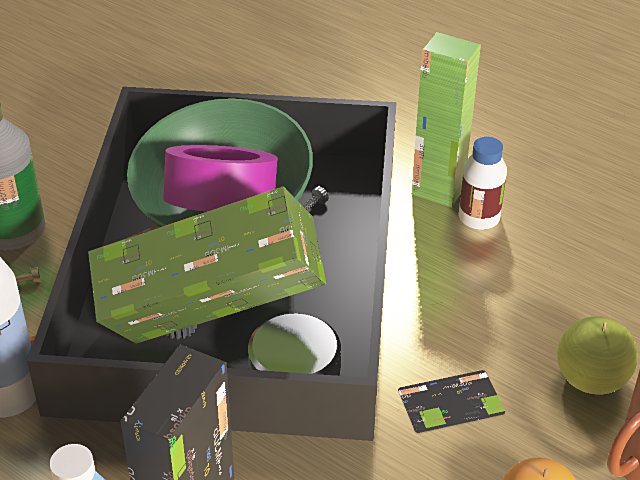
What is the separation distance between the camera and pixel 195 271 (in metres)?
1.075

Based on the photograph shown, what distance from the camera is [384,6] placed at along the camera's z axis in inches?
62.89

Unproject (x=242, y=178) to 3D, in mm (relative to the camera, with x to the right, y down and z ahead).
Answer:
(-73, -58, 1154)

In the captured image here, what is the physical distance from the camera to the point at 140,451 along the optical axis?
0.906 meters

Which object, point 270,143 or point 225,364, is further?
point 270,143

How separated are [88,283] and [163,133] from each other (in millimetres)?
176

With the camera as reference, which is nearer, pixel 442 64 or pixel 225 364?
pixel 225 364

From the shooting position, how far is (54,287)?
1111mm

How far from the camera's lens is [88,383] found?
1.060 meters

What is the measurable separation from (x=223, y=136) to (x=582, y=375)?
45.2 cm

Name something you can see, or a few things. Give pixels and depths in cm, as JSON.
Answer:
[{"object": "bottle", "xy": [483, 184], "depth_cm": 124.1}, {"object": "box", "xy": [206, 266], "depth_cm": 107.3}]

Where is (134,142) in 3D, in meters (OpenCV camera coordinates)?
(-0.209, -0.110, 1.378)

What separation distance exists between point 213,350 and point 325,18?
0.585 m

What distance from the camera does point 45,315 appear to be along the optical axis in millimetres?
1086

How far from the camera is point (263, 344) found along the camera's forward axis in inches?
43.77

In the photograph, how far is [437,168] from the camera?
4.204 ft

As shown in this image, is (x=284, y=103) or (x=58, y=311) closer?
(x=58, y=311)

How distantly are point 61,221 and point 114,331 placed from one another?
214mm
